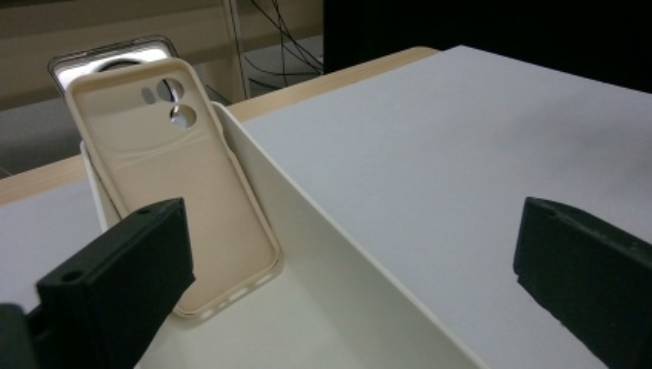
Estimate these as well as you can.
From the lens, the spot at column 397, row 217 is about 11.6 inches away.
The extra depth of the spot at column 51, row 46 over the spot at column 454, row 148 is 34.0 inches.
Along the camera's viewing axis, the spot at column 406, row 197 is 12.4 inches out.
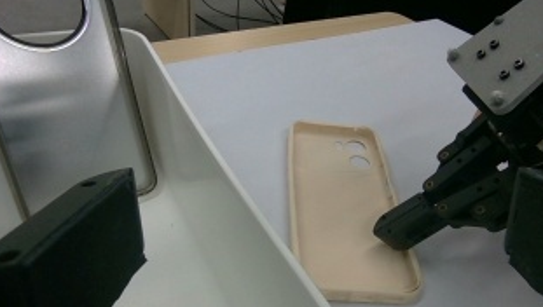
From the lens, the spot at column 493, row 107 is about 6.6 inches away.
The extra depth of the spot at column 320, row 46 over the spot at column 173, row 304 is 11.5 inches.
Along the camera's viewing axis, the spot at column 208, row 295 is 8.5 inches out.
